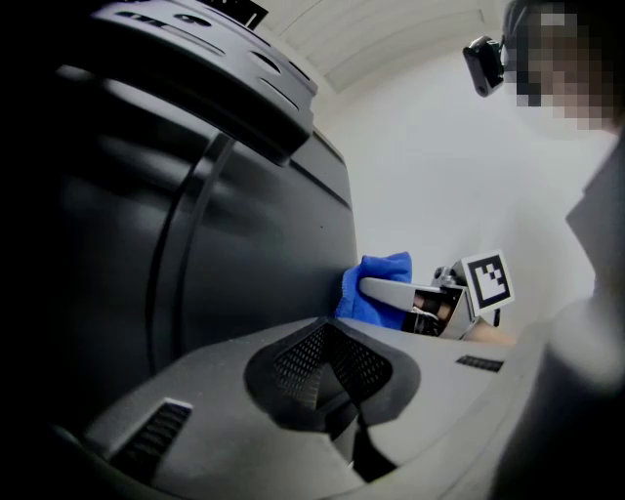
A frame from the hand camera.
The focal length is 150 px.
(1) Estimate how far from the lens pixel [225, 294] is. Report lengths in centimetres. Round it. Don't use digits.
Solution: Nine centimetres.
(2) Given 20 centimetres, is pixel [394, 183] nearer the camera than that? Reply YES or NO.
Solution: NO.
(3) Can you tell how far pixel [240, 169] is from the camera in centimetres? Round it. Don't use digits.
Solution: Twelve centimetres.
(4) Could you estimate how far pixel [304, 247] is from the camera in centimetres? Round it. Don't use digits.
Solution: Seventeen centimetres.
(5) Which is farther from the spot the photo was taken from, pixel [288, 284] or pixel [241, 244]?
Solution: Pixel [288, 284].
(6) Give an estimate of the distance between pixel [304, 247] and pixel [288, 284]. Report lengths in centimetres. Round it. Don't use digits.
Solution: Five centimetres.
